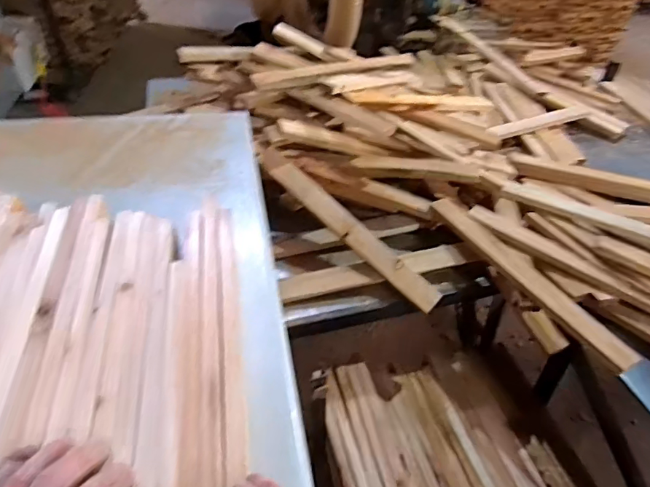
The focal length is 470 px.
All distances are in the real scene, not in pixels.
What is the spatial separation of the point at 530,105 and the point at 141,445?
1.66 meters

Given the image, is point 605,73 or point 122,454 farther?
point 605,73

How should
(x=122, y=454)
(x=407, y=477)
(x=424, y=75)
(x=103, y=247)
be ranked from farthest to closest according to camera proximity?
(x=424, y=75)
(x=407, y=477)
(x=103, y=247)
(x=122, y=454)

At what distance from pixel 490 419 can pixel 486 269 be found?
0.30 meters

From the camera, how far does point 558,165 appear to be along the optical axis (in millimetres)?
1297

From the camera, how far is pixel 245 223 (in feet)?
2.35

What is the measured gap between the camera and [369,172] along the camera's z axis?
1062 millimetres

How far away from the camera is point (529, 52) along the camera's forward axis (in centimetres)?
181.6

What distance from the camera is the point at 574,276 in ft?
3.00

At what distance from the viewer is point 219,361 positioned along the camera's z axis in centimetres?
48.1

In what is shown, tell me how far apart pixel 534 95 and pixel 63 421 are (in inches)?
66.49

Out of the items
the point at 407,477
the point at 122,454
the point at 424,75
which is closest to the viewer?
the point at 122,454

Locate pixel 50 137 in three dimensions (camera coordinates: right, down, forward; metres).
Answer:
(-0.466, -0.183, 0.832)

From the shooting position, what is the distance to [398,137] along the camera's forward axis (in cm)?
110.7

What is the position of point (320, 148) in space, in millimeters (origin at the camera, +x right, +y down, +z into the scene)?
(-8, -217, 1070)

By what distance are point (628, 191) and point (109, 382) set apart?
4.231ft

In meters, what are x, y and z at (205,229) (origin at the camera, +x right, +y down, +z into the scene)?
(-0.156, -0.019, 0.630)

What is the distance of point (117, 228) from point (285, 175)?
43.4 cm

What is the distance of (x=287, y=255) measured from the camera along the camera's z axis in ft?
3.28

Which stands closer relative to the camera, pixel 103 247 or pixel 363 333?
pixel 103 247

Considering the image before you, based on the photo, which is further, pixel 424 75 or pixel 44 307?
pixel 424 75

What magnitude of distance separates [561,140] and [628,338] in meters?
0.76

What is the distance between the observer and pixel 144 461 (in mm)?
409
